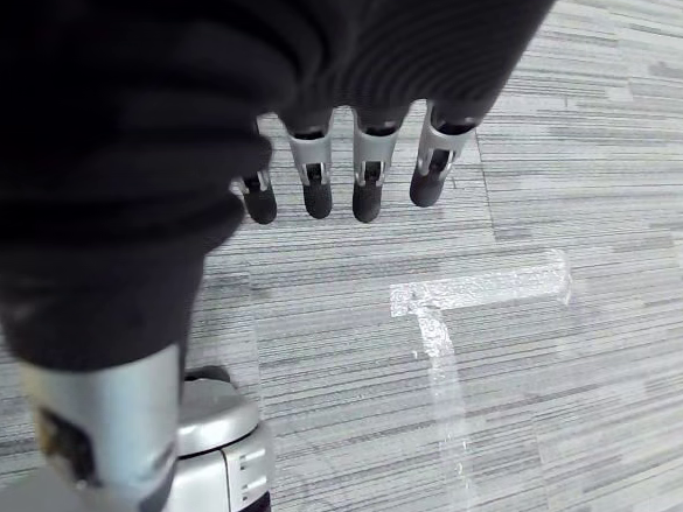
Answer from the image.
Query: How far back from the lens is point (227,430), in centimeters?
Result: The depth is 24 centimeters.
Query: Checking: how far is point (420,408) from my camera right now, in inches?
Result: The depth is 24 inches.
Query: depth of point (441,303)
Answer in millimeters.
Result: Around 642 millimeters.
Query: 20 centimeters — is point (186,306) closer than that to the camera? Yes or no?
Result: yes
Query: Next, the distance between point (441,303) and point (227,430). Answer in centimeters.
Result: The distance is about 47 centimeters.
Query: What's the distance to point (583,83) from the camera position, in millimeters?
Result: I'd say 843 millimeters.
